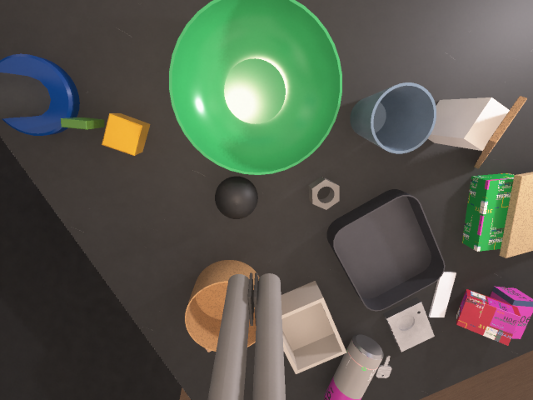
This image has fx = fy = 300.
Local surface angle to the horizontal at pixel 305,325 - 0°
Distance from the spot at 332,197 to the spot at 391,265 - 166 millimetres
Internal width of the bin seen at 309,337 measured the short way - 75 millimetres
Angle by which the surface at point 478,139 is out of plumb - 90°
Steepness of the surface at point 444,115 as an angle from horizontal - 90°
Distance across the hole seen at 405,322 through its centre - 32 millimetres
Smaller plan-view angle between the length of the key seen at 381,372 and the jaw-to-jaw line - 78°
